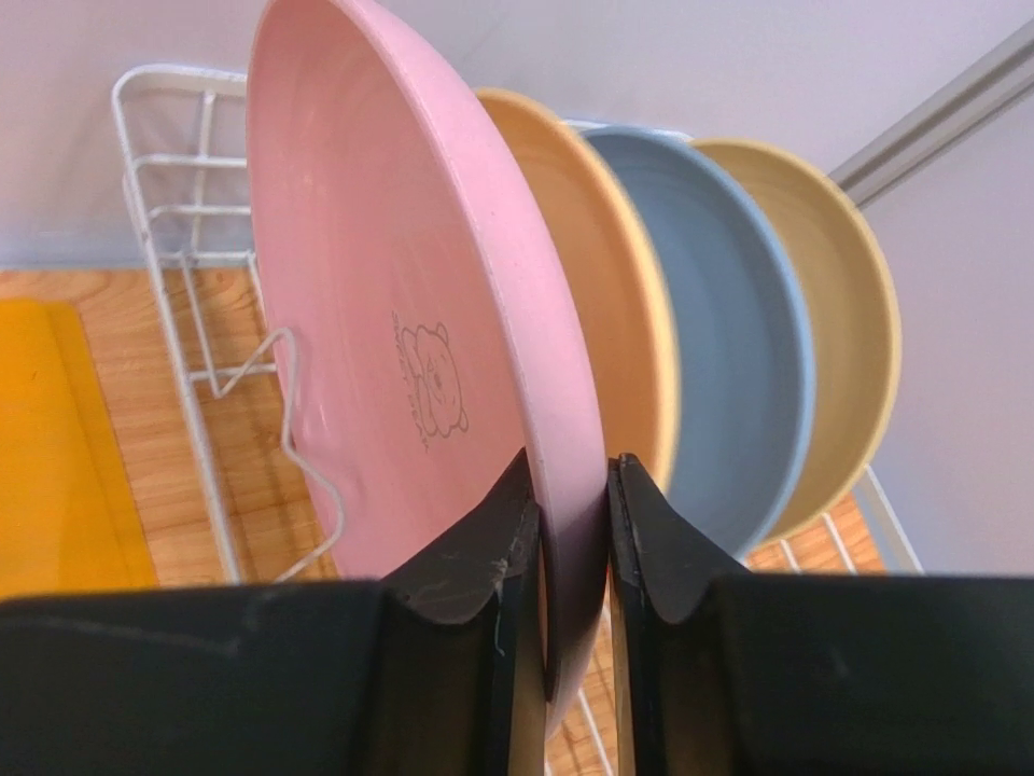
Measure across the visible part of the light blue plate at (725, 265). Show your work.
Actual size ≈ 14.7 cm
Opposite edges: (676, 141), (767, 531)
Size in the image = √((767 − 676)² + (531 − 141)²) = 400 px
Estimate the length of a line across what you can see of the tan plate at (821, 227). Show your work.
Actual size ≈ 14.9 cm
Opposite edges: (779, 149), (846, 492)
Size in the image = √((846 − 779)² + (492 − 149)²) = 349 px
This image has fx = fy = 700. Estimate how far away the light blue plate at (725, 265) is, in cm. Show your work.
Depth = focal length × actual size ÷ size in the image = 700 × 14.7 ÷ 400 = 25.7 cm
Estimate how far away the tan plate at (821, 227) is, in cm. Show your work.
Depth = focal length × actual size ÷ size in the image = 700 × 14.9 ÷ 349 = 29.9 cm
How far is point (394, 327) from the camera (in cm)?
19.5
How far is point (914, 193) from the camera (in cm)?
51.2
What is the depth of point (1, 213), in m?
0.267
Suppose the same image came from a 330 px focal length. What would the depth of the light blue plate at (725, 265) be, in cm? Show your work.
Depth = focal length × actual size ÷ size in the image = 330 × 14.7 ÷ 400 = 12.1 cm
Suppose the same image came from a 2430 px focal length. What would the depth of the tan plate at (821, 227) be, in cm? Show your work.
Depth = focal length × actual size ÷ size in the image = 2430 × 14.9 ÷ 349 = 103.7 cm
